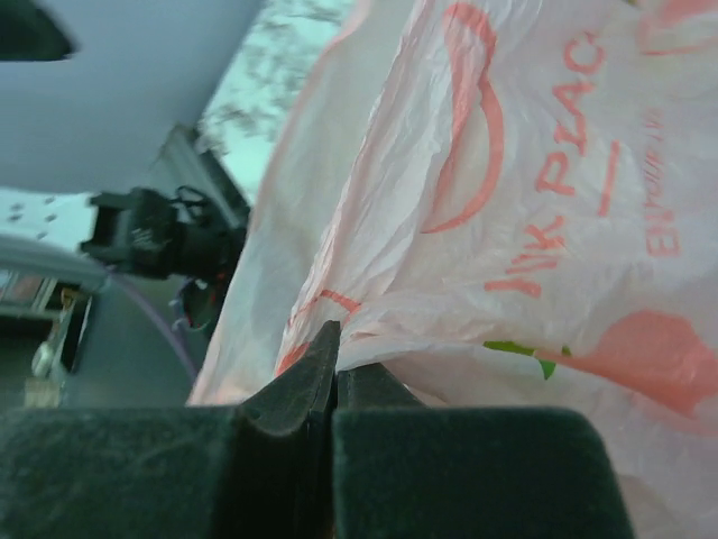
point 518,78 z-depth = 14.9 cm
spatial distance point 613,217 to point 678,149 = 2.8 cm
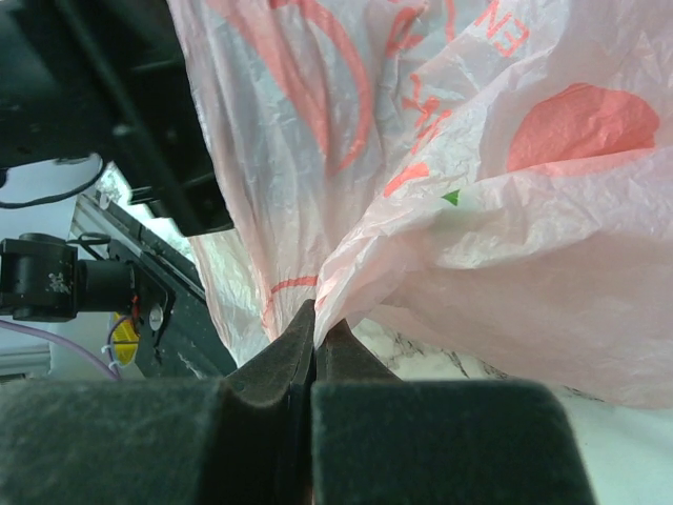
point 179,177 z-depth = 14.3 cm
spatial distance point 637,135 to point 445,363 = 14.8 cm
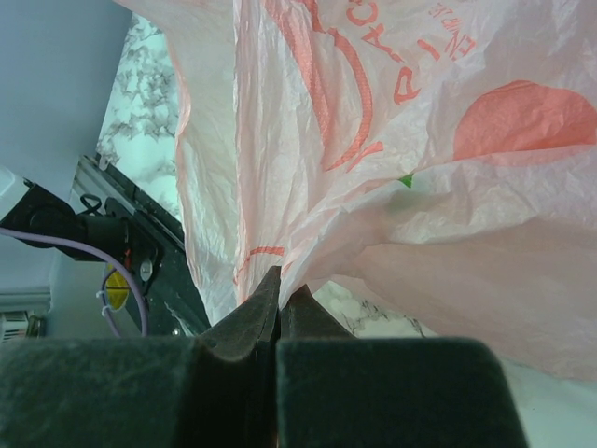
point 260,296 z-depth = 11.2 cm
spatial distance point 233,329 to point 351,16 = 24.0 cm
